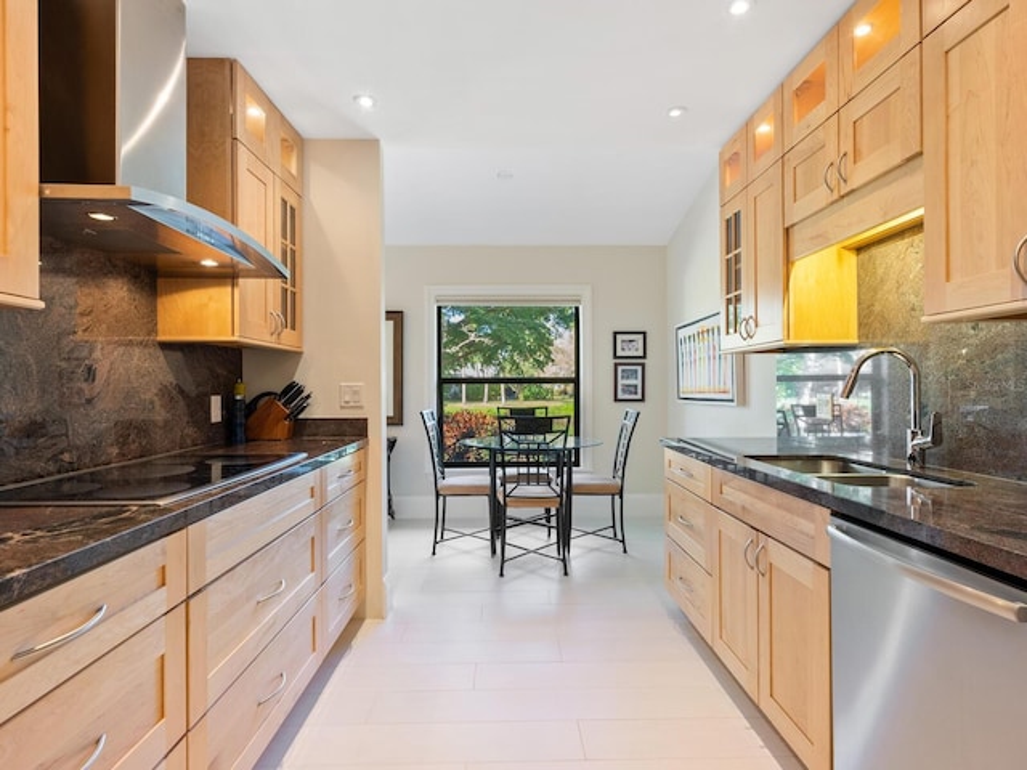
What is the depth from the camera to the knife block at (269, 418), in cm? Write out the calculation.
Edges: (245, 422), (293, 422)
Actual size across the line of sight ≈ 22.7 cm
Size in the image = 293 - 245 = 48 px
Focal length ≈ 520 px
Depth = focal length · actual size / size in the image = 520 · 22.7 / 48 = 245.9 cm
